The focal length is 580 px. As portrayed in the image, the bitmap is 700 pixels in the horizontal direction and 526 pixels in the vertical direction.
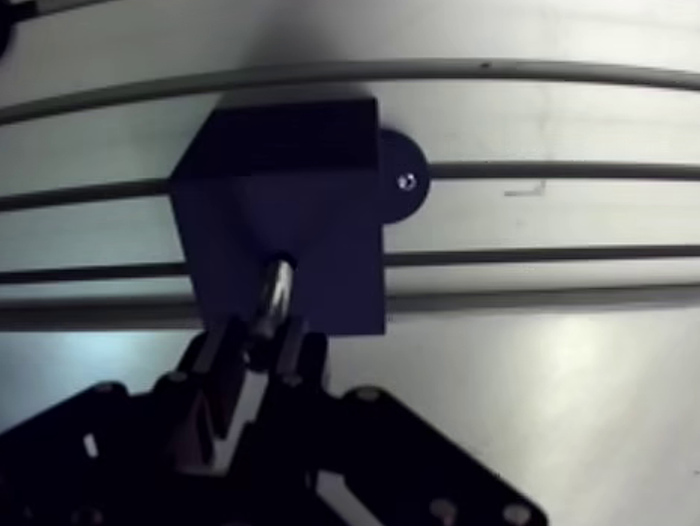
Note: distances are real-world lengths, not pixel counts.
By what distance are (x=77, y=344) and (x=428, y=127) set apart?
9.36 inches

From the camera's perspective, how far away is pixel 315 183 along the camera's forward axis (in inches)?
7.62

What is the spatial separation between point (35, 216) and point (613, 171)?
1.000 feet

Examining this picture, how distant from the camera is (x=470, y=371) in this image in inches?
13.01

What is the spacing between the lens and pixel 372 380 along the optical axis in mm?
337

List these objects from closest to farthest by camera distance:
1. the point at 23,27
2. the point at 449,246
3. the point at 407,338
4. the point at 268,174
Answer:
the point at 268,174
the point at 23,27
the point at 449,246
the point at 407,338

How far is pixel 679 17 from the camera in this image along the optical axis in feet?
0.701

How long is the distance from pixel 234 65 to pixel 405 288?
146mm

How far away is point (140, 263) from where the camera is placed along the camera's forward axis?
0.299 m

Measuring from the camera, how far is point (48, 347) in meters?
0.322

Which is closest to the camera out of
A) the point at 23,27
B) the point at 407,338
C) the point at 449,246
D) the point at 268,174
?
the point at 268,174

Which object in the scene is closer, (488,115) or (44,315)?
(488,115)

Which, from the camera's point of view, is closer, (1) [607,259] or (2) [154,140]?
(2) [154,140]

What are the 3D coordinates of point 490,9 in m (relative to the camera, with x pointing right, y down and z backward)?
(0.058, -0.106, -0.221)

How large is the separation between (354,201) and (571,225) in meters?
0.140

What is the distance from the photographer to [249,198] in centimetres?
19.7

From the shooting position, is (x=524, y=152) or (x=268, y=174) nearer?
(x=268, y=174)

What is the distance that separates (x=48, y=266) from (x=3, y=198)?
0.157 feet

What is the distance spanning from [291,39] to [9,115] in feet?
0.501

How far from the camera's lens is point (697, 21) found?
21.4 centimetres

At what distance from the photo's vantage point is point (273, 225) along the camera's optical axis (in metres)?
0.203

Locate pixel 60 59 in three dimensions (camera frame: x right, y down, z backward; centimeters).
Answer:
(-13.4, -9.5, -23.2)

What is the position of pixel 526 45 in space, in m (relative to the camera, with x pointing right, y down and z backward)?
(0.075, -0.094, -0.228)
